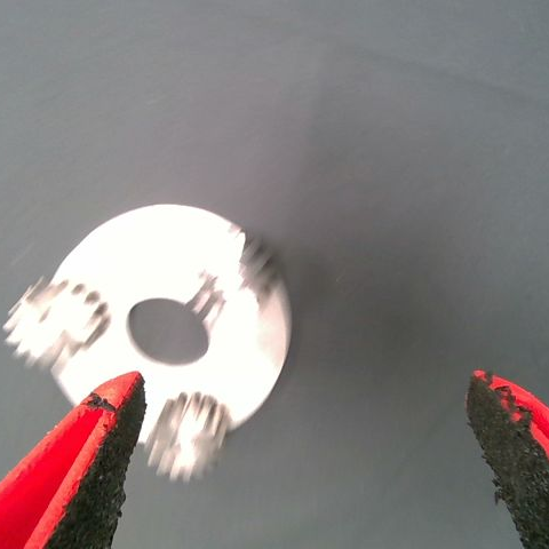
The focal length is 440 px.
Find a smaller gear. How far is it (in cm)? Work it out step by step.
Pixel: (58, 319)
Edge pixels: (29, 288), (78, 351)
Size in pixels = √((78 − 29)² + (351 − 288)²) = 80 px
True size ≈ 4.2 cm
Depth = focal length × true size / size in pixels = 440 × 4.2 / 80 = 23.1 cm
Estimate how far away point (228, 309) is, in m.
0.24
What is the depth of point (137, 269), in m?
0.23
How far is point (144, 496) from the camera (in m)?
0.26
